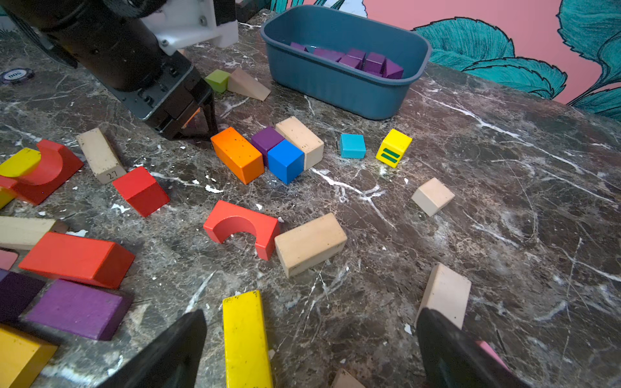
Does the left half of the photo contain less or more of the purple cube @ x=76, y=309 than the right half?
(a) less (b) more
b
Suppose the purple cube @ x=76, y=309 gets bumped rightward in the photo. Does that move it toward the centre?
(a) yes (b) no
a
